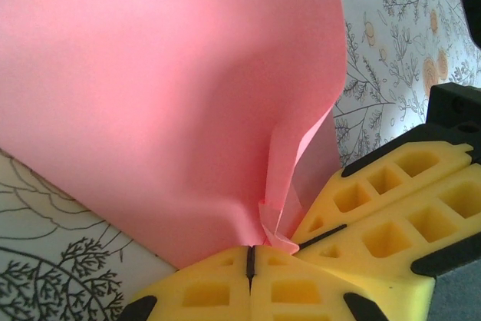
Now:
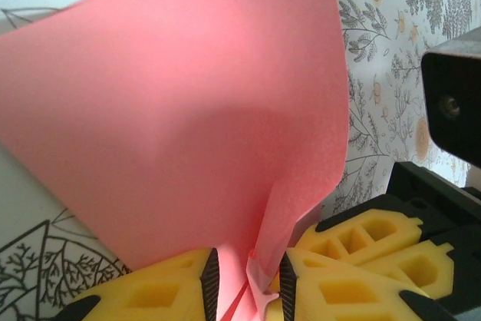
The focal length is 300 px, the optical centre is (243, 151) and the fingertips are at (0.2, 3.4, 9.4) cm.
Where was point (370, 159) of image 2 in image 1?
[374, 109]
